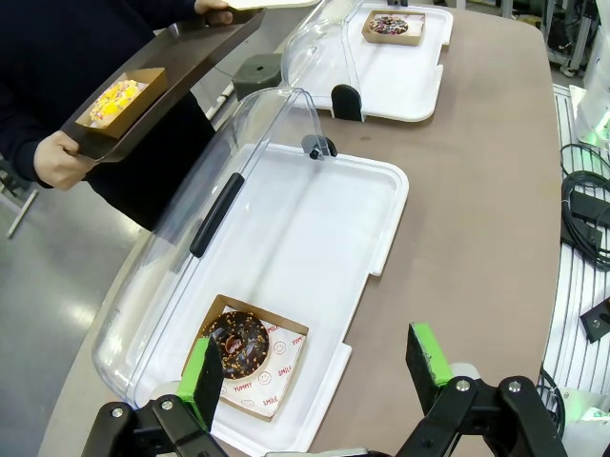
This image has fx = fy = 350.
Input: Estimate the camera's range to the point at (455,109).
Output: 57.7 cm
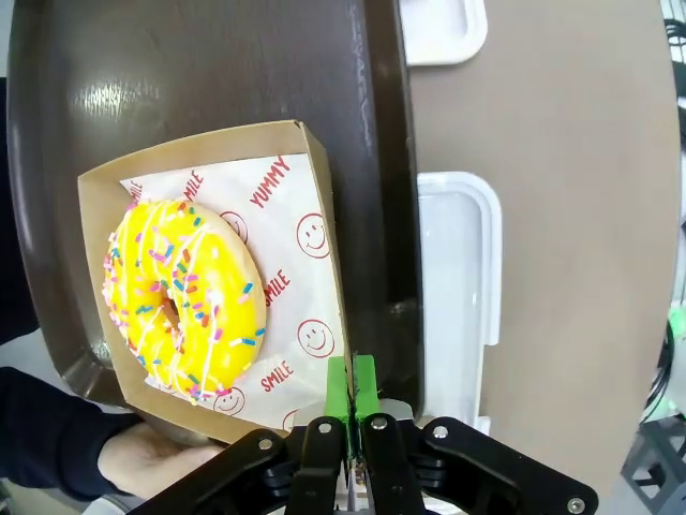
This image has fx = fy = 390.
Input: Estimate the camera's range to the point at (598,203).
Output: 35.1 cm
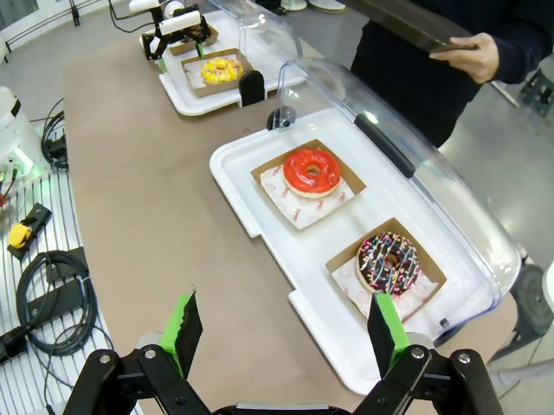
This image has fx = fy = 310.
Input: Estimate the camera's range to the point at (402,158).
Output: 29.8 cm
